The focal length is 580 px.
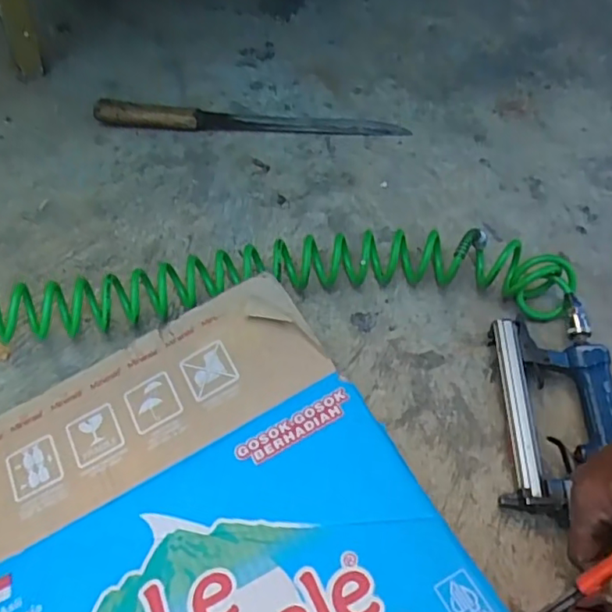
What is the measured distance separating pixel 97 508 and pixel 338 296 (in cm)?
32.7

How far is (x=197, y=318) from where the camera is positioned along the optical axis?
0.587 metres

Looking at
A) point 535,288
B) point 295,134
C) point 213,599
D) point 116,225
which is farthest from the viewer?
point 295,134

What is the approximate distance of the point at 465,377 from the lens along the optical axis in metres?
0.599

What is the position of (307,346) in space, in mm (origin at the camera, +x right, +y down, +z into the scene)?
(2, 39, 553)

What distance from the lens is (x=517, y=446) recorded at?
52.4cm

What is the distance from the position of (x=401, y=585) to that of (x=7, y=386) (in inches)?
17.12

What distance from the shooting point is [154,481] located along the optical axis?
516 millimetres

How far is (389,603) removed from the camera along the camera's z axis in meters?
0.421

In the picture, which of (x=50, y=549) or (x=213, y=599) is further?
(x=50, y=549)

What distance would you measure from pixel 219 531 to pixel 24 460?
0.205m

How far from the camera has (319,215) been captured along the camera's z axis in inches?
27.72

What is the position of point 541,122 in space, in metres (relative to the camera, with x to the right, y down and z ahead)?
(0.324, -0.253, 0.797)

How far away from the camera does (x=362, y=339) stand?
61.9cm

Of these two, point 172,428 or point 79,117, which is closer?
point 172,428

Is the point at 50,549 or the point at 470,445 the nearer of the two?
the point at 50,549

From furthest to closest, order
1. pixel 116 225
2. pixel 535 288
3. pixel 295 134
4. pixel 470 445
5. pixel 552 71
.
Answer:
pixel 552 71
pixel 295 134
pixel 116 225
pixel 535 288
pixel 470 445

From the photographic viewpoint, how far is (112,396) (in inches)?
22.18

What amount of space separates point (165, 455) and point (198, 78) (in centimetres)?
52.6

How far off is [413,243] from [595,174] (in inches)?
10.71

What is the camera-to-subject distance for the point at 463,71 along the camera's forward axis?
0.833 meters

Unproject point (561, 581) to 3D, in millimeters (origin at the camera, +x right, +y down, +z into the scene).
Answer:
(218, 235, 494)

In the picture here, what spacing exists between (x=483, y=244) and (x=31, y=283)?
51.4 cm
